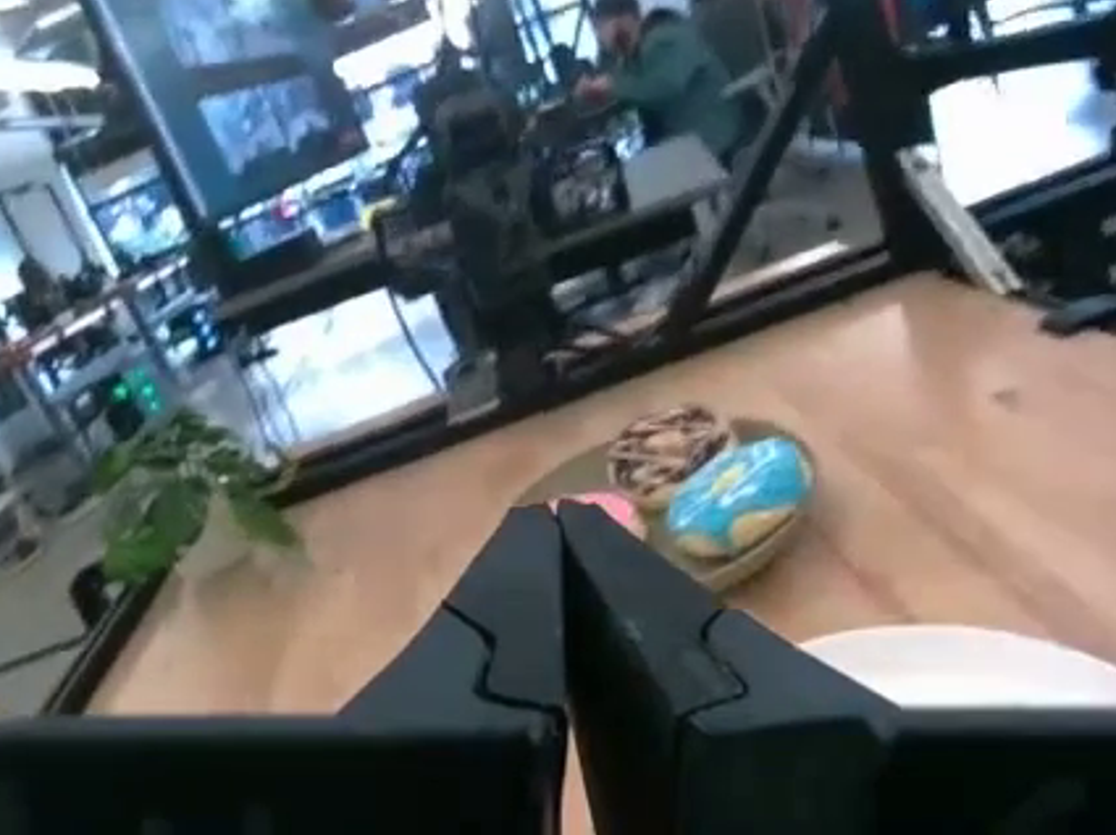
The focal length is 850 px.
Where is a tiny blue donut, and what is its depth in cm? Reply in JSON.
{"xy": [736, 500], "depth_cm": 46.0}
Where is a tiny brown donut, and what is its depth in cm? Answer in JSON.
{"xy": [665, 445], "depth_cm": 56.0}
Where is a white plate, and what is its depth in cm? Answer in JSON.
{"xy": [941, 668], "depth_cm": 34.3}
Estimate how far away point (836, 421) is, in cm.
57.6
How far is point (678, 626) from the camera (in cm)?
7.1
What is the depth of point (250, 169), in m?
1.361
